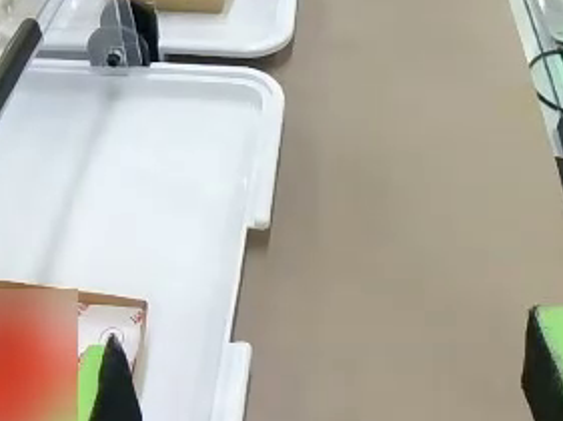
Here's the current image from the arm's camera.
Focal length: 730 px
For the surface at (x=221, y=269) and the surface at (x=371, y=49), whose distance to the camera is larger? surface at (x=371, y=49)
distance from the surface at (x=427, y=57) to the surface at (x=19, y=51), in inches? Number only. 17.3
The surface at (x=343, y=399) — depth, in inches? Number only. 18.4
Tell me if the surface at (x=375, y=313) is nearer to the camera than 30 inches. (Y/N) Y
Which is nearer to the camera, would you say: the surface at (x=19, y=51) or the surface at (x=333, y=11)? surface at (x=19, y=51)
